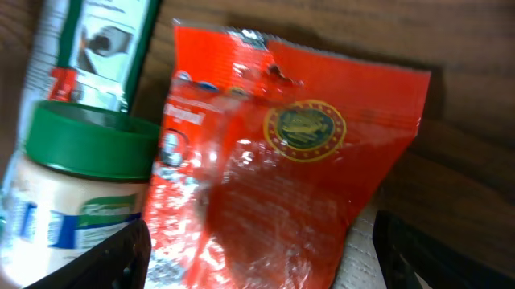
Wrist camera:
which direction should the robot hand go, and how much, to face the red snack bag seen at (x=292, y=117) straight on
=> The move is 1.4 cm to the right and 3.9 cm up.
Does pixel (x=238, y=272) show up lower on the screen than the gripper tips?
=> Yes.
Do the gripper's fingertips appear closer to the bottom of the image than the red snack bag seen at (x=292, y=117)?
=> Yes.
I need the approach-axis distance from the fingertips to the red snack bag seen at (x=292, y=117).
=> About 2.2 cm along the axis.
